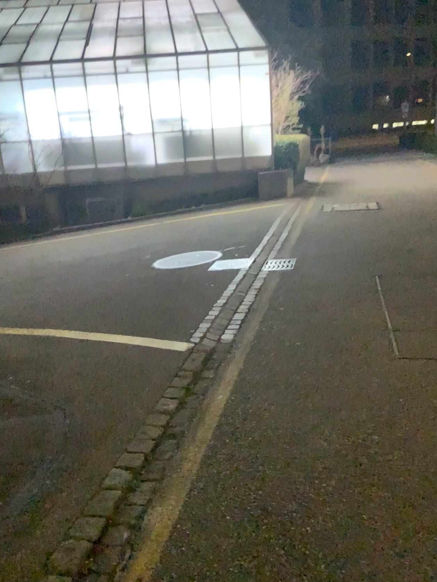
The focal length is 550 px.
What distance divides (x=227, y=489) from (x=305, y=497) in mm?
349

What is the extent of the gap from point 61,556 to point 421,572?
4.37 ft

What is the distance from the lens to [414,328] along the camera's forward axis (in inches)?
165

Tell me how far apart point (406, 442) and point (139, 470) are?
1.31 meters

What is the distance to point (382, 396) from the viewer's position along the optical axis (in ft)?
10.6

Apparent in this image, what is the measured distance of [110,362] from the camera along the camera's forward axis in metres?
4.06

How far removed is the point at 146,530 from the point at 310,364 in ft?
5.83

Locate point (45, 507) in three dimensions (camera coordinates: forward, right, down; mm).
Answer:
(2473, -765, 959)

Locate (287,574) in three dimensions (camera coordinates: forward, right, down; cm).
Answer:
(202, 24, 101)

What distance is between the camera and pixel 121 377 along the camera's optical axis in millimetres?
3785

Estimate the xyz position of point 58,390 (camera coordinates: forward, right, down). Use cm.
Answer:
(362, -104, 65)

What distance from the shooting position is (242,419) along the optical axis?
10.3 feet

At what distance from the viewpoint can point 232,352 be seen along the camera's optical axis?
4.12m

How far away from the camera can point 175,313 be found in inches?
195

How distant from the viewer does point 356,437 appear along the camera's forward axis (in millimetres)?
2830

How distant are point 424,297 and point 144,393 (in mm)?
2672

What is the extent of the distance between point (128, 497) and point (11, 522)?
0.50 meters

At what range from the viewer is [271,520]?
2.30 meters
